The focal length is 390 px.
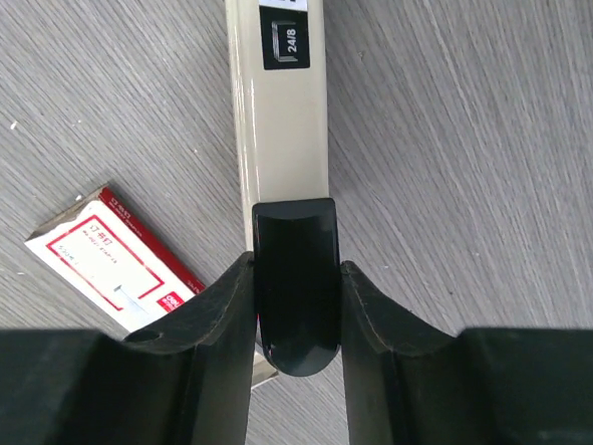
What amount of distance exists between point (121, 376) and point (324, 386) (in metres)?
0.21

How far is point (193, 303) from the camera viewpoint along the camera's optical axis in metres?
0.10

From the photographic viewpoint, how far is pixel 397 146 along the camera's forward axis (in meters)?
0.17

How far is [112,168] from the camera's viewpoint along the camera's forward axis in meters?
0.16

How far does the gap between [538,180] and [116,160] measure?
192mm

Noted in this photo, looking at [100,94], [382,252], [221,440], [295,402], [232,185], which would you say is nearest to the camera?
[221,440]

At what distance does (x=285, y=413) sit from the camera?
0.816 feet

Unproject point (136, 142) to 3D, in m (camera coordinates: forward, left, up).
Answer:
(0.157, 0.064, 0.032)

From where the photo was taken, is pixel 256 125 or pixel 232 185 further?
pixel 232 185

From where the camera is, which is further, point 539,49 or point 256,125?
point 539,49

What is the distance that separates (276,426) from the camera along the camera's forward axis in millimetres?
255

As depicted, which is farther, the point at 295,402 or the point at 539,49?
the point at 295,402

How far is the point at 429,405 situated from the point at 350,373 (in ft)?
0.19

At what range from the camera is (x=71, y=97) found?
0.15 metres

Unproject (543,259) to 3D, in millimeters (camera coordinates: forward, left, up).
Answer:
(211, -136, -20)

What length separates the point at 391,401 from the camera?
0.199 feet

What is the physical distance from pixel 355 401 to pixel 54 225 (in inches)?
5.34

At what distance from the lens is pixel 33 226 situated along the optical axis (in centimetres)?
17.0

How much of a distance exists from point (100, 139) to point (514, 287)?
222 mm

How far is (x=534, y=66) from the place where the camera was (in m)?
0.16

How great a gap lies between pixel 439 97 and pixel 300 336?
0.11 meters

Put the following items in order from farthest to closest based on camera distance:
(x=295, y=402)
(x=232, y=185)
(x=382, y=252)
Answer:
(x=295, y=402) → (x=382, y=252) → (x=232, y=185)

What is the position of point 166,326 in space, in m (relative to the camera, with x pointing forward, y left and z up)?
(0.080, 0.026, -0.021)
